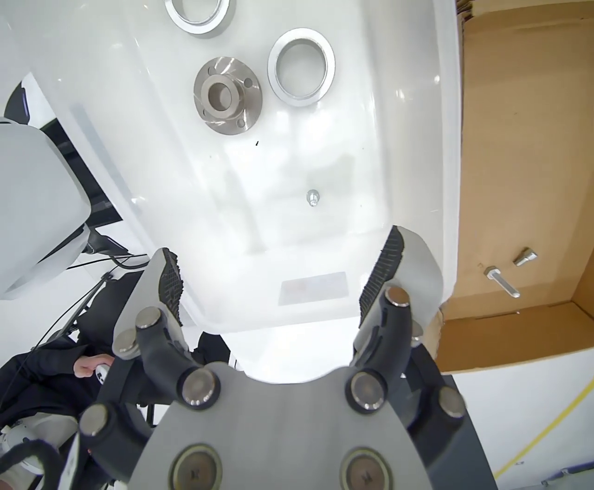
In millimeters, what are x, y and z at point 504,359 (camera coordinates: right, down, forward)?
(244, 134, 222)

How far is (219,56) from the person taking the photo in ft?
0.557

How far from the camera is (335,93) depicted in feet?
0.566

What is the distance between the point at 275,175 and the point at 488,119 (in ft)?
0.611

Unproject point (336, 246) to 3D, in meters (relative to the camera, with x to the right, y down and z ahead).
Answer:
(0.056, 0.010, 0.244)

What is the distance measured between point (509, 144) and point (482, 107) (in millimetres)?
43

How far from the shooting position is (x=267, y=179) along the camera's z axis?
0.217 metres

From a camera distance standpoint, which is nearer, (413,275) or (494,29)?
(413,275)

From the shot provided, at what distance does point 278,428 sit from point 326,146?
194 millimetres

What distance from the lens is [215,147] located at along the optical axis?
0.207m

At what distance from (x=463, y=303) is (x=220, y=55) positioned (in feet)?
1.195

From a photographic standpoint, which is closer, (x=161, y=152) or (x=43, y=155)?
(x=161, y=152)

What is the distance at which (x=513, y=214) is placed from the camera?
20.1 cm

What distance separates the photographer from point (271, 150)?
0.662 ft

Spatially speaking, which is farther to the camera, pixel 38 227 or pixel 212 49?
pixel 38 227

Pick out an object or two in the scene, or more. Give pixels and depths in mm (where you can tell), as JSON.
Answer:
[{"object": "short bolt", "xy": [524, 256], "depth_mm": 216}, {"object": "clear plastic tray", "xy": [417, 139]}, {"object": "metal flange", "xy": [227, 94], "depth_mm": 167}, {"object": "small bolt", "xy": [313, 198], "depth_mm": 213}, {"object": "long bolt", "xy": [501, 281], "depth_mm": 218}]

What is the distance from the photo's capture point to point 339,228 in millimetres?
234

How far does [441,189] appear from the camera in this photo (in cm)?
11.6
